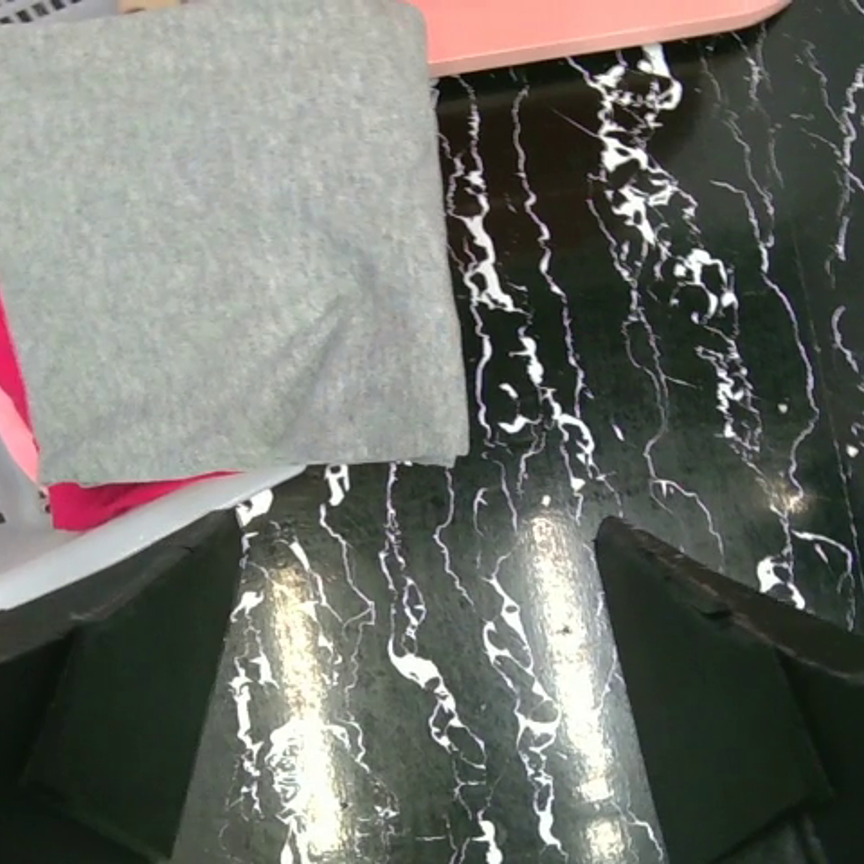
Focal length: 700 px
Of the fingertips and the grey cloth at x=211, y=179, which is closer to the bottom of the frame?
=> the fingertips
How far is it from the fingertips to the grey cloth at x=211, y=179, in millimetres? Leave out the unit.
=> 183
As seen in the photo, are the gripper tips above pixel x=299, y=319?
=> no
